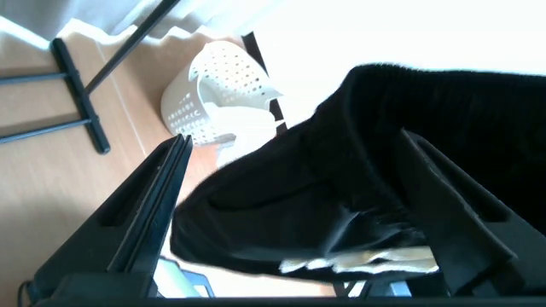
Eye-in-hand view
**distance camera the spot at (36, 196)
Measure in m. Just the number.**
0.82

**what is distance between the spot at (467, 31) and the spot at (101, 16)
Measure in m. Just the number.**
1.44

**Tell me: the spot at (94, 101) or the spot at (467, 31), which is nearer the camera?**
spot at (94, 101)

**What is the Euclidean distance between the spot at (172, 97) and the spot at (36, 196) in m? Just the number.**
0.56

